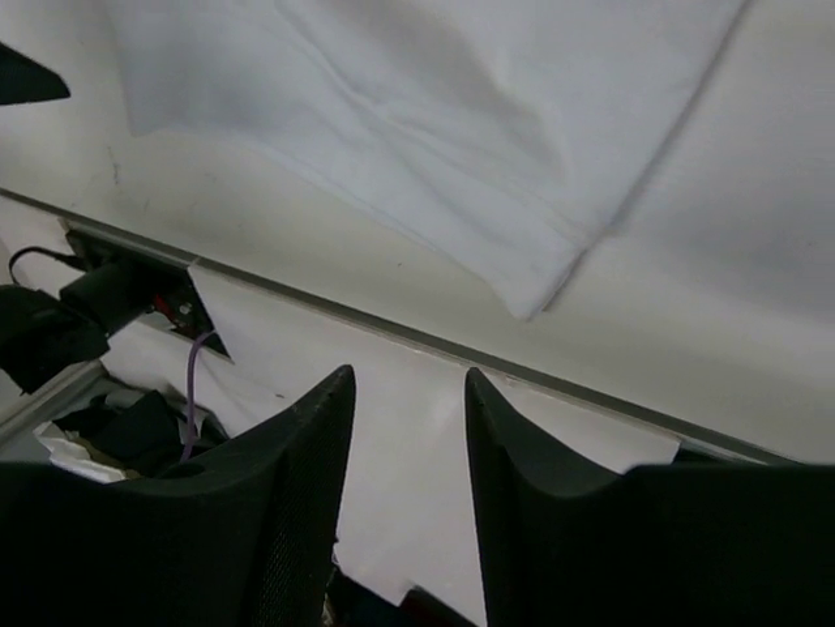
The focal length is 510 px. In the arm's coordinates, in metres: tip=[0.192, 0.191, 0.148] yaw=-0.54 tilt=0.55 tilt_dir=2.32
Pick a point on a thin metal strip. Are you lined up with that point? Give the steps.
Thin metal strip: at (728, 447)
Spot straight below the gripper: (566, 183)
Error right in the picture ≈ 0.116 m
Error up in the picture ≈ -0.132 m
Picture right, in the arm's axes = (cos(yaw), sin(yaw)) = (cos(-0.54), sin(-0.54)) = (0.858, -0.514)
Picture up, in the arm's axes = (-sin(yaw), cos(yaw)) = (0.514, 0.858)
Move = error right * picture right + error up * picture up = 0.116 * (0.858, -0.514) + (-0.132) * (0.514, 0.858) = (0.032, -0.173) m
Goal = tip + move = (0.192, 0.191) + (0.032, -0.173) = (0.224, 0.018) m
Distance to move = sqrt(0.032^2 + (-0.173)^2) = 0.176 m
Lined up (within 0.02 m)? 0.176 >= 0.02, so no
